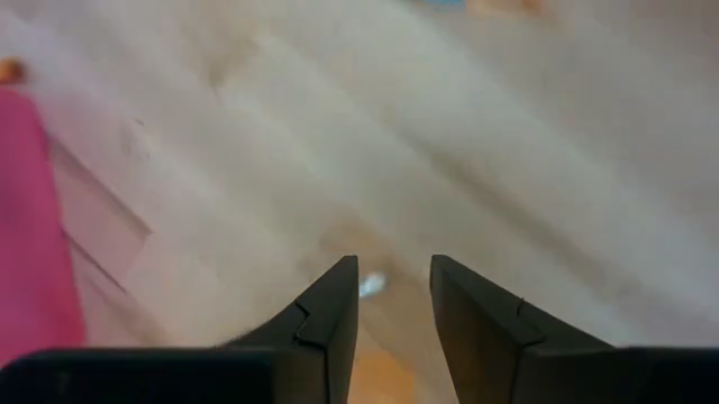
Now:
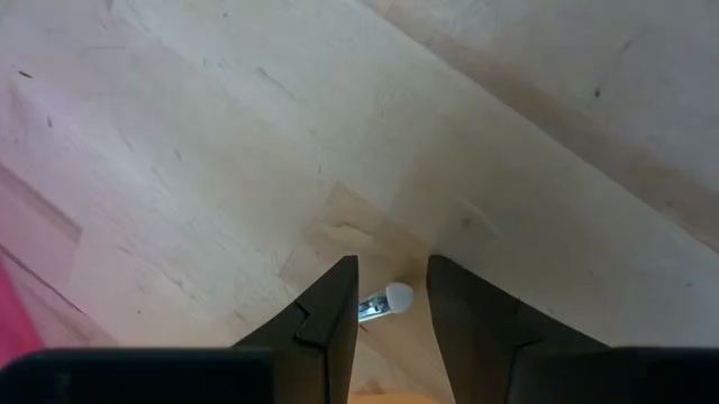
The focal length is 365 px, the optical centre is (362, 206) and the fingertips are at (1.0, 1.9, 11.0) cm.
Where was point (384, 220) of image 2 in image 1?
[377, 235]
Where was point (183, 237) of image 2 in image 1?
[231, 241]
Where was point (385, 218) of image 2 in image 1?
[378, 234]
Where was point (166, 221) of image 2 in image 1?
[221, 230]
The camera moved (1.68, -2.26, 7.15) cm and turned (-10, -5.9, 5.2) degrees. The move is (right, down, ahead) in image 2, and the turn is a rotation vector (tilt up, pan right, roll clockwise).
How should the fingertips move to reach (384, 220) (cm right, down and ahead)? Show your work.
Same point in image 1: (377, 235)
Lens distortion: small
Without the rotation = (377, 235) rotated by (10, 5.9, -5.2) degrees = (415, 168)
Disparity in y = 168 - 220 = -52 px
Pixels from centre = 168 - 206 = -38 px
Depth = (focal length × move down - pixels from centre × move ahead) / disparity = (365 × (-2.26) - (-38) × 7.15) / (-52) = (-824.9 - (-271.7)) / (-52) = -553.2 / (-52) = 10.6 cm
Right of the camera = (x - centre x) × depth / focal length = (384 - 362) × 10.6 / 365 = 0.6 cm
Down from the camera = (y - centre y) × depth / focal length = (220 - 206) × 10.6 / 365 = 0.4 cm
Offset = (right, down, depth) - fingertips = (0.6, 0.4, 10.6) - (1.0, 1.9, 11.0) = (-0.4, -1.5, -0.4) cm
If I closed now, would that point be between the fingertips? maybe
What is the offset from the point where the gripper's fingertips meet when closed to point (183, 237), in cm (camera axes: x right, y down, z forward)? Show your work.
Same point in image 1: (231, 241)
Lens distortion: small
Without the rotation = (231, 241) rotated by (10, 5.9, -5.2) degrees = (273, 187)
Disparity in x = 273 - 183 = 90 px
Pixels from centre = 273 - 362 = -89 px
Depth = (focal length × move right - pixels from centre × move ahead) / disparity = (365 × 1.68 - (-89) × 7.15) / 90 = (613.2 - (-636.35)) / 90 = 1249.55 / 90 = 13.9 cm
Right of the camera = (x - centre x) × depth / focal length = (183 - 362) × 13.9 / 365 = -6.8 cm
Down from the camera = (y - centre y) × depth / focal length = (237 - 206) × 13.9 / 365 = 1.2 cm
Offset = (right, down, depth) - fingertips = (-6.8, 1.2, 13.9) - (1.0, 1.9, 11.0) = (-7.8, -0.7, 2.9) cm
If I closed now, would that point be between the fingertips? no
